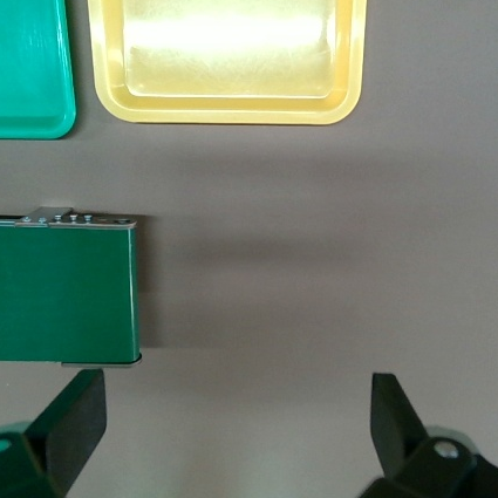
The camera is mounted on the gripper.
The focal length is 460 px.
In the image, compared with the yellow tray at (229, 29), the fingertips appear lower.
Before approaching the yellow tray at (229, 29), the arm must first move 0.03 m left and 0.22 m up.
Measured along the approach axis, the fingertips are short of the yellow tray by 0.33 m.
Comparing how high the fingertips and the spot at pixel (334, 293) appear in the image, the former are lower.
